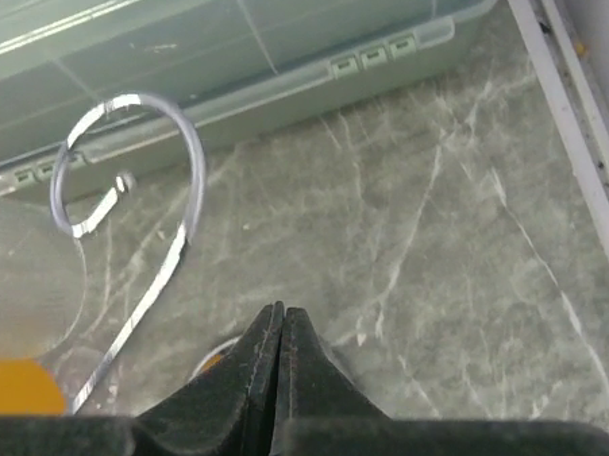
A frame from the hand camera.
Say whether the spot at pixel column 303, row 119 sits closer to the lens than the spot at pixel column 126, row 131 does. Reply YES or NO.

NO

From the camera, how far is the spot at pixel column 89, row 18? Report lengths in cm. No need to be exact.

The depth at the spot at pixel column 89, row 18 is 32 cm.

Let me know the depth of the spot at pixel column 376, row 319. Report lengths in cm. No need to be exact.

The spot at pixel column 376, row 319 lies at roughly 46 cm from the camera.

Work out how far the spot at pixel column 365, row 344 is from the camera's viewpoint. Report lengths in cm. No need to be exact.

The spot at pixel column 365, row 344 is at a depth of 46 cm.

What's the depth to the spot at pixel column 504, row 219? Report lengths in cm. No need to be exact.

From the viewpoint of this photo, the spot at pixel column 504, row 219 is 46 cm away.

